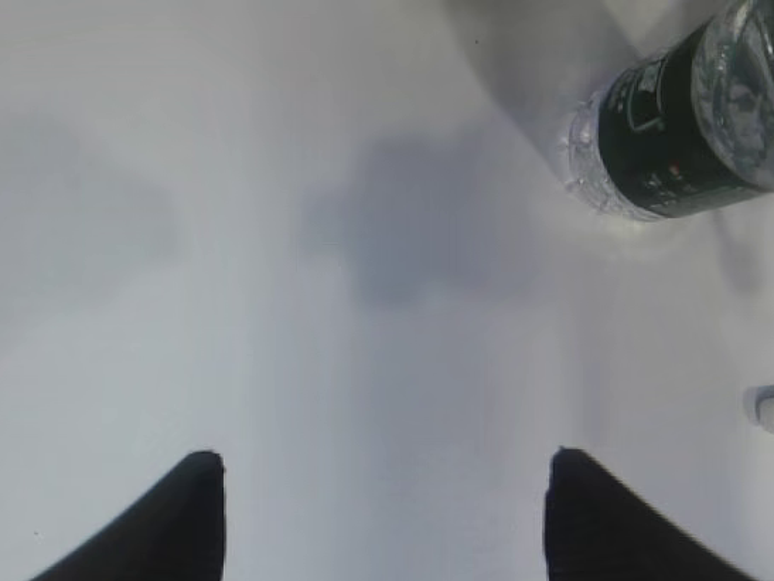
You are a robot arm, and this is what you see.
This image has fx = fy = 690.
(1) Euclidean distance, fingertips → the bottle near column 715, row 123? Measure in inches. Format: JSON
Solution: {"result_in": 6.0}
